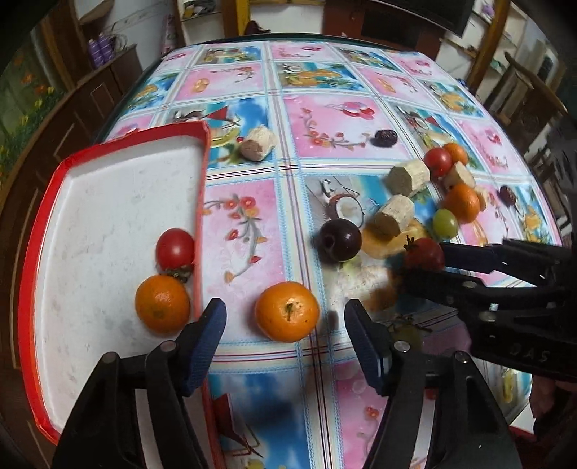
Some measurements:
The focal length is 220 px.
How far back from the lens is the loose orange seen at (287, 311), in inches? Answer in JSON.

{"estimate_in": 4.2}

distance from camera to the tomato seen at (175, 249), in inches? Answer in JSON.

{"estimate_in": 4.7}

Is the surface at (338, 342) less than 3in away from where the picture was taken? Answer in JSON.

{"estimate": false}

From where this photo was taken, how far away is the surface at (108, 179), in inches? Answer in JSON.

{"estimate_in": 6.6}

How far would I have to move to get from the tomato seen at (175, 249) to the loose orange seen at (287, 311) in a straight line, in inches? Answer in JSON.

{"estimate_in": 2.9}

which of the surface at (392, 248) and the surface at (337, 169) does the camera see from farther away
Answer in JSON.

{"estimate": "surface at (337, 169)"}

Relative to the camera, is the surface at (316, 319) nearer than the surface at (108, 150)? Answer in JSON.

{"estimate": true}

